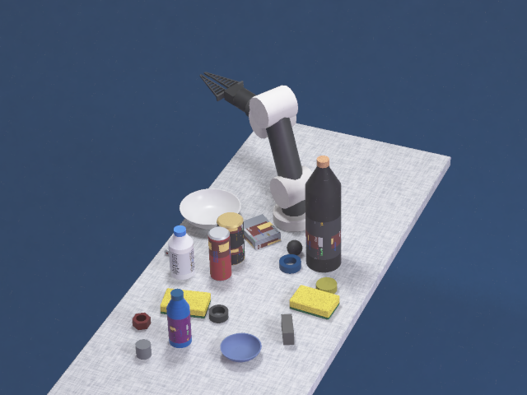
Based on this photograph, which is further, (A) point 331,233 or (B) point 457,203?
(B) point 457,203

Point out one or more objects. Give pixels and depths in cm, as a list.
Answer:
- nut (141, 321): 405.2 cm
- can (220, 253): 411.3 cm

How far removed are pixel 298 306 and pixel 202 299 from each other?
23.3 cm

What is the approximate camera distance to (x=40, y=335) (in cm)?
511.6

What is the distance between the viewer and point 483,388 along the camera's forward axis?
4.875m

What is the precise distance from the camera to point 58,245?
5.475 m

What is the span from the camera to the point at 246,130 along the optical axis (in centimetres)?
599.0

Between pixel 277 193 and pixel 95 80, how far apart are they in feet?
7.050

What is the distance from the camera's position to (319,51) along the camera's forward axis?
21.045 feet

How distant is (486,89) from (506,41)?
35.3 cm

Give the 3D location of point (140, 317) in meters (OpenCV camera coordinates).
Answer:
(-0.294, 0.286, 4.044)

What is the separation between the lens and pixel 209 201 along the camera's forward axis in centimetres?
441.2

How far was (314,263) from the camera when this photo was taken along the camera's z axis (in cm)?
417.8

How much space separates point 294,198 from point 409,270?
1151 mm

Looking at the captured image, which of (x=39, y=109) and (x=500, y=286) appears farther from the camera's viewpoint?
(x=39, y=109)

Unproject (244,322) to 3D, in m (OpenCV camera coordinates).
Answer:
(-0.044, 0.299, 4.037)

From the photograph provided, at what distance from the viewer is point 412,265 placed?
17.531 feet

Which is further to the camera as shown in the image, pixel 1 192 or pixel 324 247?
pixel 1 192
